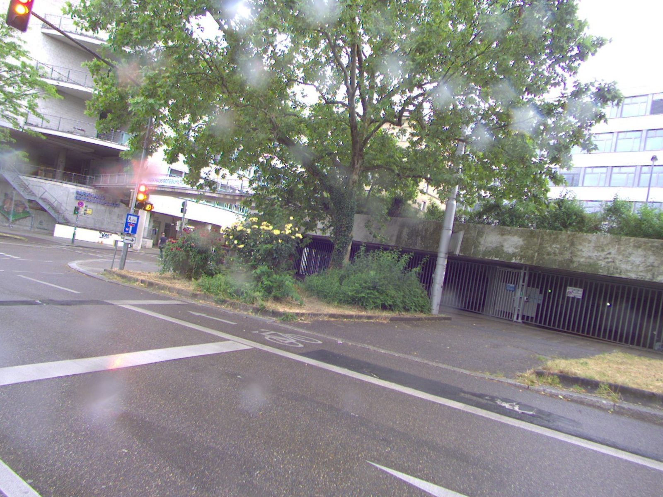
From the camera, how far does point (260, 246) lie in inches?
437

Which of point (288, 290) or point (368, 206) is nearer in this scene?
point (288, 290)

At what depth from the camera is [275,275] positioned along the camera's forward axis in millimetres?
11543

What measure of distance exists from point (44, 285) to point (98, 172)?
40493 millimetres

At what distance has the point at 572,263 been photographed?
1635cm

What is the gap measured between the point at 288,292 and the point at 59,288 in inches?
216

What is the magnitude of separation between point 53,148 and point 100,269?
35.7 m

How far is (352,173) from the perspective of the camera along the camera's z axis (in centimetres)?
1638

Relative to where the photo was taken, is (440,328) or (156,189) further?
(156,189)

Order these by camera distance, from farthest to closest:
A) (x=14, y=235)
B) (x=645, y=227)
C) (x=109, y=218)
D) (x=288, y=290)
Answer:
(x=109, y=218), (x=14, y=235), (x=645, y=227), (x=288, y=290)

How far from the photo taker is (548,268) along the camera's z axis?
16910mm

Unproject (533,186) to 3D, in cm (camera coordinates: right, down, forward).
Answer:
(612, -182, 1231)

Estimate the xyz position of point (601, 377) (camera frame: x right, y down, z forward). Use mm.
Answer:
(4482, 2049, 6624)

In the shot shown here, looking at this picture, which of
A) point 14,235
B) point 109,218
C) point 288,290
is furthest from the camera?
point 109,218

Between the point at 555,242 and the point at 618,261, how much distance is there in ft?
7.73

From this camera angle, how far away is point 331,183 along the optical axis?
16.4 m

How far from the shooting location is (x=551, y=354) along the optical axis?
399 inches

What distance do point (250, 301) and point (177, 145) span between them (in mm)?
11760

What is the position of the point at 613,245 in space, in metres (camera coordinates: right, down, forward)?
(10.93, -0.10, 15.64)

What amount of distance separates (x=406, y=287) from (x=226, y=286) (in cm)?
627

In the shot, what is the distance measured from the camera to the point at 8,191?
3837 centimetres

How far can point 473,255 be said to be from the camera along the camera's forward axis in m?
19.0

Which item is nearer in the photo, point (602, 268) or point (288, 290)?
point (288, 290)
